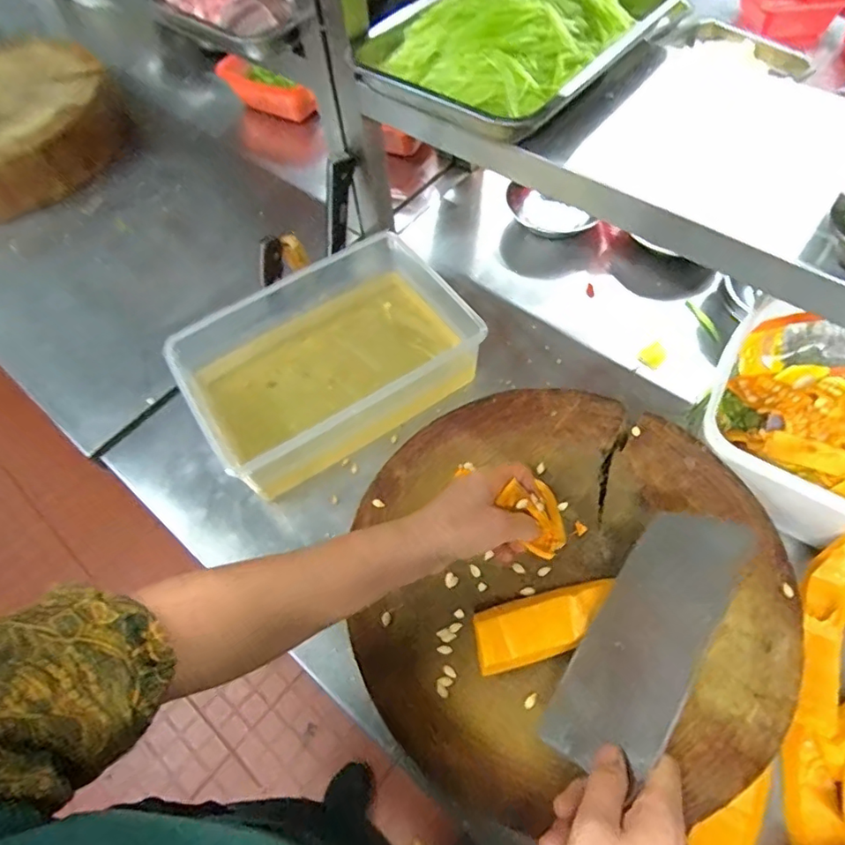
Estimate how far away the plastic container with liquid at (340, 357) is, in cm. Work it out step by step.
Edge pixels: (202, 433), (456, 291)
True size ≈ 36.9 cm
Size in pixels = √((456 - 202)² + (433 - 291)²) = 291 px
Focal length ≈ 550 px
Depth = focal length · true size / size in pixels = 550 · 36.9 / 291 = 69.7 cm
